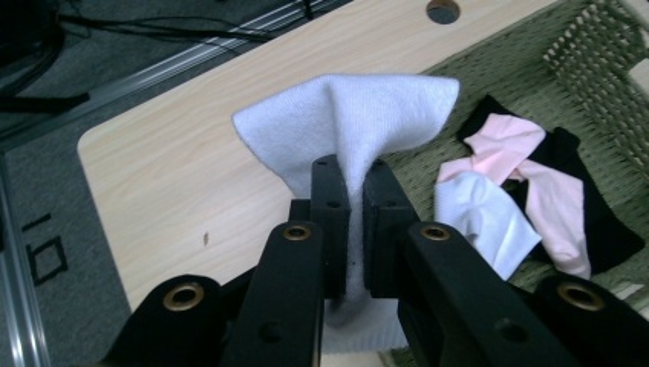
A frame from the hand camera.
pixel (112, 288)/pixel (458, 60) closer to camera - Pixel (458, 60)
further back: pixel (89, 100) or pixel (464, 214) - Pixel (89, 100)
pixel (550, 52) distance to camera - 430 mm
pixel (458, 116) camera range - 429 mm
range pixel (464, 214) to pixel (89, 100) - 1368 mm
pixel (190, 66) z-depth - 1264 mm
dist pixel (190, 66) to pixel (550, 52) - 1193 mm
